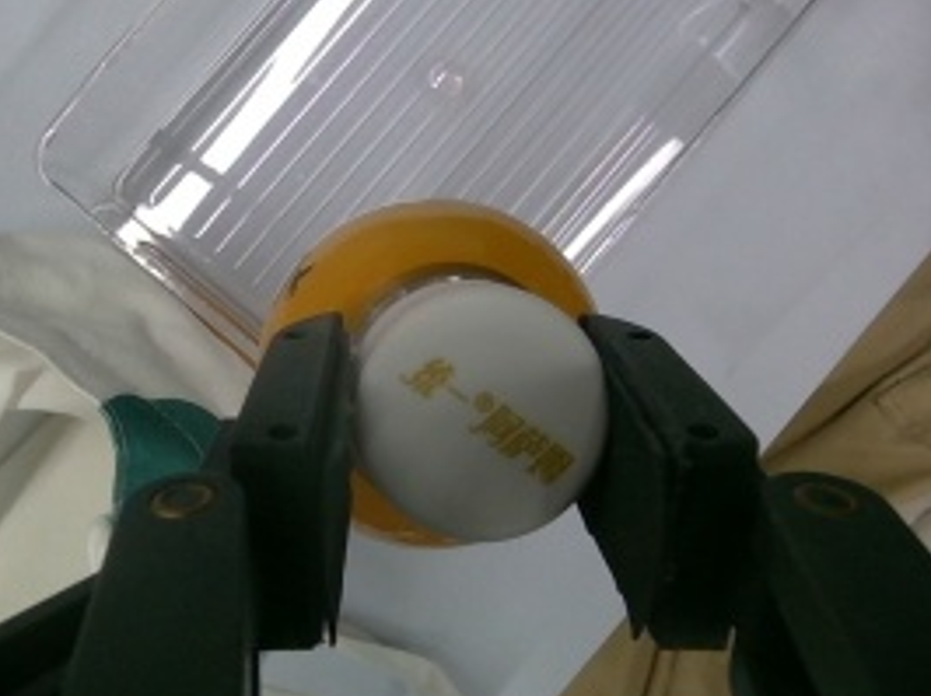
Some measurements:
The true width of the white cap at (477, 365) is 3 centimetres.
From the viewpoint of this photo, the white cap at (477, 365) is 9 centimetres away.
